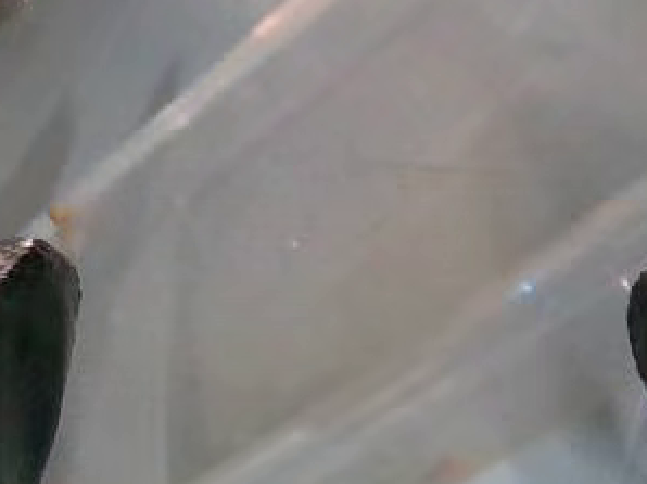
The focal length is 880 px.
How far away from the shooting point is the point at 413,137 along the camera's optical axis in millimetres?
221

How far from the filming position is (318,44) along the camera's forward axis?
273 millimetres

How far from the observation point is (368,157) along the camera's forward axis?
228 mm

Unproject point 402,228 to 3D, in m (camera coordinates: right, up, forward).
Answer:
(0.018, 0.003, 0.202)

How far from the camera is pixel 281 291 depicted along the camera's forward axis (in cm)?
21.8

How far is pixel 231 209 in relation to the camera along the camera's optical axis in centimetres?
25.3

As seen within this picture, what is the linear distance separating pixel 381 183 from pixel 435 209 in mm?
23

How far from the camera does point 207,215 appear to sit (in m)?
0.26

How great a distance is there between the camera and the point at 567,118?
7.39 inches

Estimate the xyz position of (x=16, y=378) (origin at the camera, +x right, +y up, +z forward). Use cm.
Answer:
(-2.9, -1.3, 8.1)

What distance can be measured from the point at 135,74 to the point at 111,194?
0.10 m

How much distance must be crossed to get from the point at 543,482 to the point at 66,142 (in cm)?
30.9

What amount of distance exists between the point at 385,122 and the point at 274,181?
37 millimetres

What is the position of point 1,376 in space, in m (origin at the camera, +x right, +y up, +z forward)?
(-0.028, -0.012, 0.077)

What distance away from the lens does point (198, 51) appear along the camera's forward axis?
0.35 metres

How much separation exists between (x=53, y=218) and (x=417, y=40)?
0.529 feet

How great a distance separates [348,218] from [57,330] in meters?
0.13

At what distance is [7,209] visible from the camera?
0.40 meters
